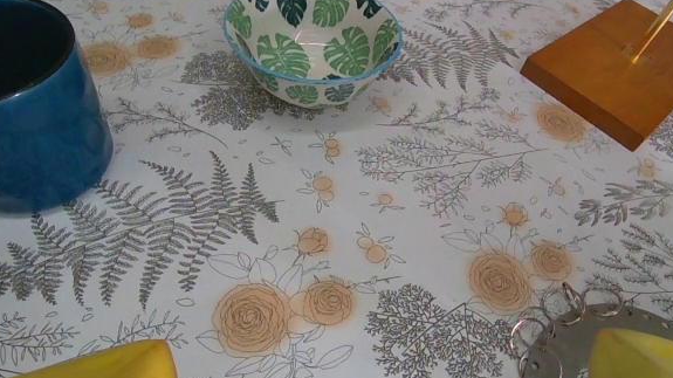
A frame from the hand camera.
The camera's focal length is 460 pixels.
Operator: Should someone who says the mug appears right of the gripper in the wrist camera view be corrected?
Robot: yes
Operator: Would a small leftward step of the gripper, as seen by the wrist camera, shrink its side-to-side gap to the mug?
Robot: yes
